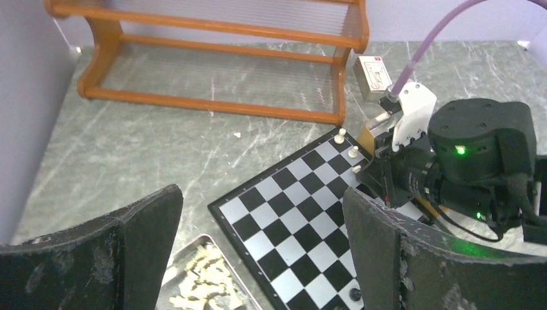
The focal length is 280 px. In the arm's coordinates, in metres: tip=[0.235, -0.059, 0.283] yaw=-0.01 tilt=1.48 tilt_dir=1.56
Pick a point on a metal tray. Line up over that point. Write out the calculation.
Metal tray: at (175, 272)
Going straight down, the gripper lands at: (250, 281)
Offset right in the image ≈ -0.100 m
Offset up in the image ≈ 0.008 m
Image right, in the arm's axes = (cos(yaw), sin(yaw)) = (cos(-0.01), sin(-0.01)) = (1.000, -0.010)
Image up, in the arm's axes = (-sin(yaw), cos(yaw)) = (0.010, 1.000)
Move = offset right × image right + offset up × image up = -0.100 × (1.000, -0.010) + 0.008 × (0.010, 1.000) = (-0.100, 0.009) m
Goal = tip + move = (0.235, -0.059) + (-0.100, 0.009) = (0.135, -0.050) m
Distance to move = √((-0.100)² + 0.009²) = 0.100 m
Lined up before moving (within 0.02 m)? 0.100 ≥ 0.02, so no
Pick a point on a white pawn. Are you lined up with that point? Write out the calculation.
White pawn: at (338, 138)
Going straight down, the gripper lands at: (250, 281)
Offset right in the image ≈ 0.143 m
Offset up in the image ≈ 0.235 m
Image right, in the arm's axes = (cos(yaw), sin(yaw)) = (cos(-0.01), sin(-0.01)) = (1.000, -0.010)
Image up, in the arm's axes = (-sin(yaw), cos(yaw)) = (0.010, 1.000)
Move = offset right × image right + offset up × image up = 0.143 × (1.000, -0.010) + 0.235 × (0.010, 1.000) = (0.145, 0.234) m
Goal = tip + move = (0.235, -0.059) + (0.145, 0.234) = (0.380, 0.175) m
Distance to move = √(0.145² + 0.234²) = 0.275 m
Lined up (within 0.02 m)? 0.275 ≥ 0.02, so no
